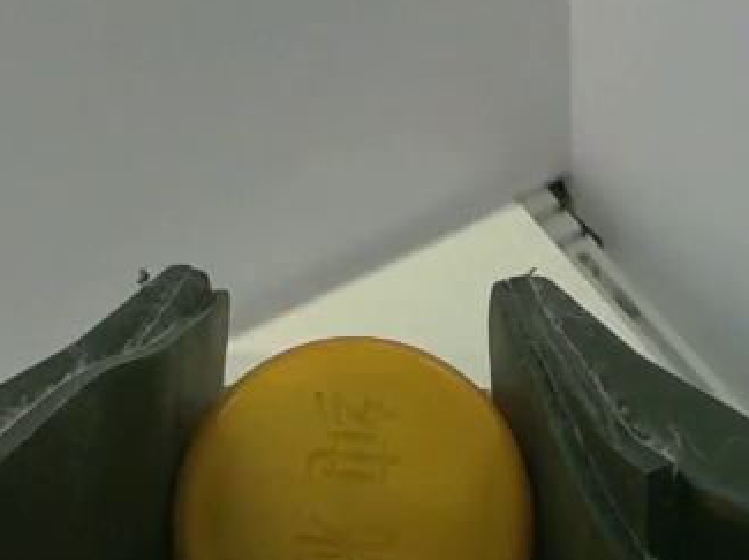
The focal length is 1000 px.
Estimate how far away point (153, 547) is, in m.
0.101
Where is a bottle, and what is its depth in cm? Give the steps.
Pixel: (351, 503)
Edges: (176, 531), (528, 531)
Apparent size = 528 - 176 = 352 px
True size ~ 3.5 cm
Distance = focal length * true size / apparent size = 1000 * 3.5 / 352 = 9.9 cm
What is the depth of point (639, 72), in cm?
62.1
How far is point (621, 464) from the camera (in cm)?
7.9
